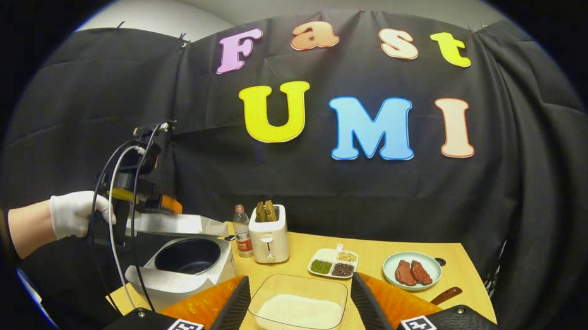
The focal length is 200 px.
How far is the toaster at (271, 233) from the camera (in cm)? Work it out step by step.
Real size ≈ 11.6 cm
Opposite edges: (250, 236), (286, 232)
Size in the image = √((286 − 250)² + (236 − 232)²) = 36 px
Distance from the camera = focal length × real size ÷ size in the image = 200 × 11.6 ÷ 36 = 64.4 cm
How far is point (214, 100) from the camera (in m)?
0.852
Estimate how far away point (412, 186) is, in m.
0.753
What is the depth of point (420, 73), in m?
0.627
